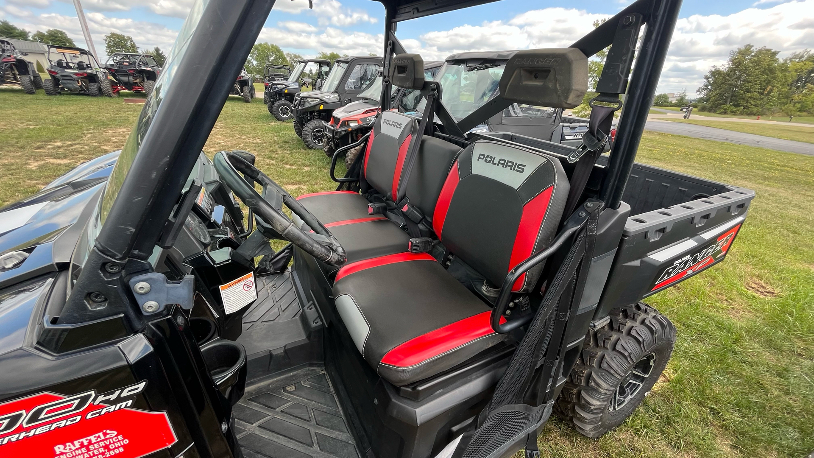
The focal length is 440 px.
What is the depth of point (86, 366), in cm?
76.9
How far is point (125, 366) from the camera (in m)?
0.789
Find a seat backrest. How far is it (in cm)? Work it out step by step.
Location: (500, 208)
Endpoints: (481, 274), (519, 146)
Apparent size = √((519 - 481)² + (274 - 146)²) = 134 px
True size ≈ 42.6 cm
Depth = focal length × true size / apparent size = 440 × 42.6 / 134 = 139.9 cm
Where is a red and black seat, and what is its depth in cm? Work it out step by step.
Location: (480, 236)
Endpoints: (370, 364), (546, 156)
Apparent size = √((546 - 370)² + (364 - 156)²) = 272 px
True size ≈ 84.7 cm
Depth = focal length × true size / apparent size = 440 × 84.7 / 272 = 137.0 cm
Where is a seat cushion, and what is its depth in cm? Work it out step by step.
Location: (410, 316)
Endpoints: (334, 285), (495, 344)
Apparent size = √((495 - 334)² + (344 - 285)²) = 171 px
True size ≈ 51.4 cm
Depth = focal length × true size / apparent size = 440 × 51.4 / 171 = 132.3 cm
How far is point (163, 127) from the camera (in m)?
0.728
